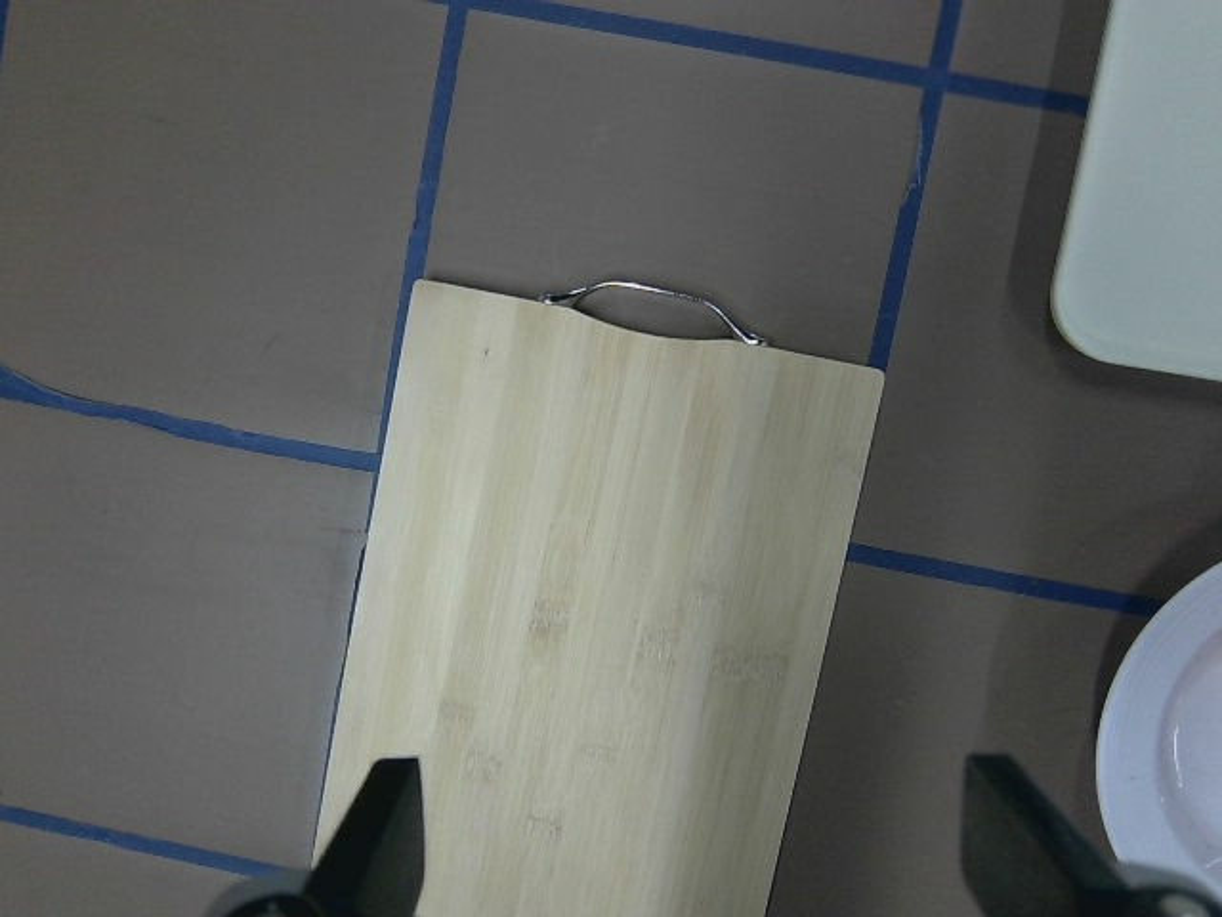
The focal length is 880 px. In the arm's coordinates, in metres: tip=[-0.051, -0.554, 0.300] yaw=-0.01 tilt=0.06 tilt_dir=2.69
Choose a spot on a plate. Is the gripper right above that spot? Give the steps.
Plate: at (1159, 730)
Going straight down, the gripper lands at: (673, 527)
Gap right in the image ≈ 0.240 m
Gap up in the image ≈ -0.100 m
Image right, in the arm's axes = (cos(yaw), sin(yaw)) = (cos(-0.01), sin(-0.01)) = (1.000, -0.010)
Image up, in the arm's axes = (-sin(yaw), cos(yaw)) = (0.010, 1.000)
Move = gap right * image right + gap up * image up = 0.240 * (1.000, -0.010) + (-0.100) * (0.010, 1.000) = (0.239, -0.102) m
Goal = tip + move = (-0.051, -0.554) + (0.239, -0.102) = (0.188, -0.656) m
Length of the move = sqrt(0.239^2 + (-0.102)^2) = 0.260 m
Lined up (within 0.02 m)? 0.260 >= 0.02, so no
